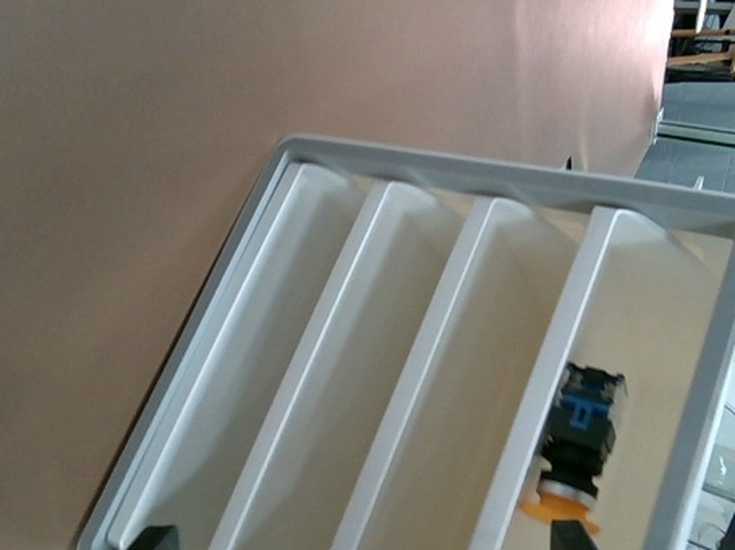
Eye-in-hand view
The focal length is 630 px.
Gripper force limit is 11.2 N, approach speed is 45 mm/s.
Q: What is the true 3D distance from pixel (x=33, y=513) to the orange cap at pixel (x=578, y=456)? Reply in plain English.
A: About 11.3 inches, straight-line.
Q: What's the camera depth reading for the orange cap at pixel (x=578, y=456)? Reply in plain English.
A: 11.8 inches.
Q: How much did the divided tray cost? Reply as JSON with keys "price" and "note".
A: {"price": null, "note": "can't tell the price from the photo"}
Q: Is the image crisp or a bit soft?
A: A bit soft and grainy.
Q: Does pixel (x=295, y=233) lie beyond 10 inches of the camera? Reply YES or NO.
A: YES
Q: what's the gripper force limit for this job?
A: The gripper force limit is 11.2 N.
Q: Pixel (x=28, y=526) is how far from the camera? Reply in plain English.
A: Maybe 13.3 inches.
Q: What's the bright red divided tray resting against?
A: The tray is grey-white, not red.
